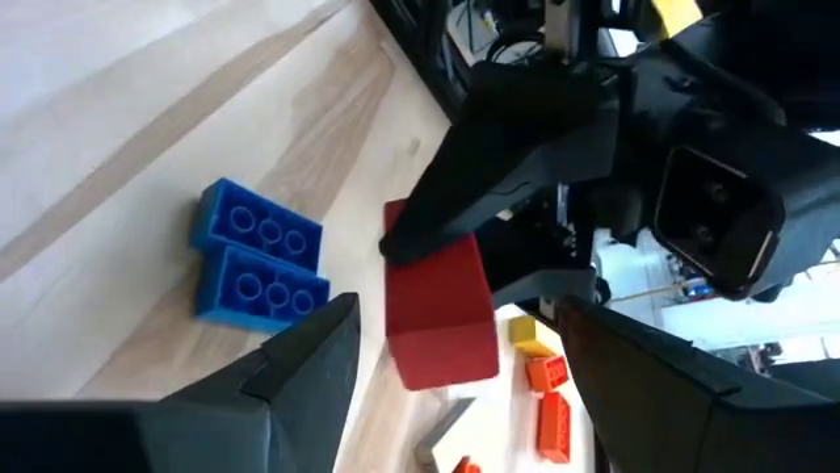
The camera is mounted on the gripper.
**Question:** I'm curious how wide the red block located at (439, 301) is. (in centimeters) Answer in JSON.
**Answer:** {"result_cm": 3.0}

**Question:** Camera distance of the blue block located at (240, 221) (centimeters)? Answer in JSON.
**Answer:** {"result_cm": 21.6}

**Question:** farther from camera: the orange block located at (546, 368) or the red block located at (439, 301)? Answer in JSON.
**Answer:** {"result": "orange block"}

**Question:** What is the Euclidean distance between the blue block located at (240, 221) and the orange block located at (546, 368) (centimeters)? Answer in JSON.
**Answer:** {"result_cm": 36.4}

